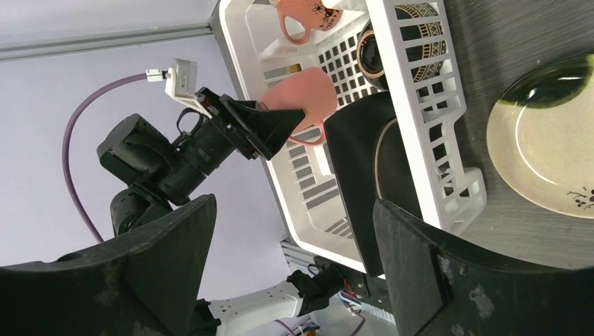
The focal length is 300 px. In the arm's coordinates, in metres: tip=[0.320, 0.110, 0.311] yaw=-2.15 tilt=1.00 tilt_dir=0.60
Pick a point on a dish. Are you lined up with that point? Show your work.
Dish: at (541, 118)
Where the gripper would land if lowered straight down: (542, 98)
Offset right in the picture ≈ 0.004 m
Offset up in the picture ≈ -0.021 m
Picture right, in the arm's axes = (cos(yaw), sin(yaw)) = (cos(-2.15), sin(-2.15)) = (-0.547, -0.837)
Picture up, in the arm's axes = (-sin(yaw), cos(yaw)) = (0.837, -0.547)
Move = offset right * picture right + offset up * picture up = 0.004 * (-0.547, -0.837) + (-0.021) * (0.837, -0.547) = (-0.020, 0.008) m
Target = tip + move = (0.320, 0.110) + (-0.020, 0.008) = (0.300, 0.118) m
Length of the move = sqrt((-0.020)^2 + 0.008^2) = 0.022 m
Lined up (within 0.02 m)? 0.022 >= 0.02, so no
